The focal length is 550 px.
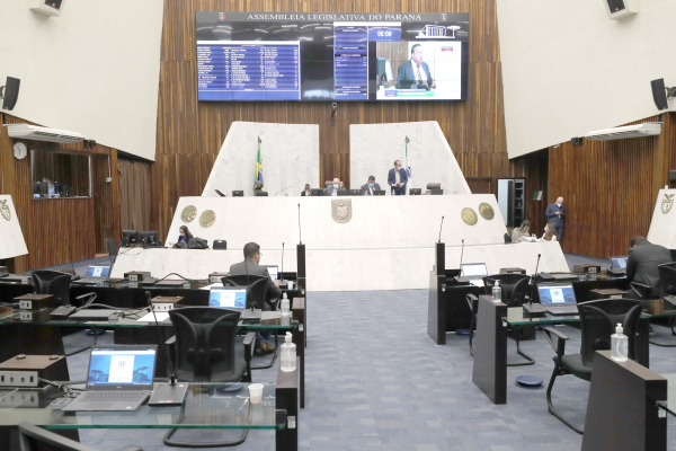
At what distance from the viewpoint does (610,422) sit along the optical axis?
2.88m

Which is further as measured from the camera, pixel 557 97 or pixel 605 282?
pixel 557 97

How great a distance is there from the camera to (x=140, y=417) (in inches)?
103

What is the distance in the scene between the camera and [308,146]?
631 inches

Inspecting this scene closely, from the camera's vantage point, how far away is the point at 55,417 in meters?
2.63

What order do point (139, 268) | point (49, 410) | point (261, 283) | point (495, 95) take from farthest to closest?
point (495, 95)
point (139, 268)
point (261, 283)
point (49, 410)

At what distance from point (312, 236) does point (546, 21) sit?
9.19 metres

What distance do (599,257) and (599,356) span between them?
11612mm

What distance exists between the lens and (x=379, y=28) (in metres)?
16.4

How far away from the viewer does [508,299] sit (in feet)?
20.0

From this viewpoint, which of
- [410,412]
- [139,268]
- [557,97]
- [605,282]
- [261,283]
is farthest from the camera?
[557,97]

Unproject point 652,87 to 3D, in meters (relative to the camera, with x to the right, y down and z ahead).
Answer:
(6.32, -2.77, 11.13)

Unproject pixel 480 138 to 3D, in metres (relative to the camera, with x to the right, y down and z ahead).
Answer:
(4.50, -2.76, 17.52)

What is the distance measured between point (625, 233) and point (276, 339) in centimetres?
975

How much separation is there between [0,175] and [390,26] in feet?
36.1

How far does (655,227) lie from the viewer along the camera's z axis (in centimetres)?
1108

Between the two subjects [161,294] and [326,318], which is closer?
[161,294]

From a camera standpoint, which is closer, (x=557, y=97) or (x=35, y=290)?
(x=35, y=290)

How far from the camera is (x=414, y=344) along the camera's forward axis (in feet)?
21.4

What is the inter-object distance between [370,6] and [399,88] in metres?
2.63

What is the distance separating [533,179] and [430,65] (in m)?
4.88

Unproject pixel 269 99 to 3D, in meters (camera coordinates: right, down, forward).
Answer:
(-2.02, -3.73, 16.45)

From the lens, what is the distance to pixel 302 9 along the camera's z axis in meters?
16.6
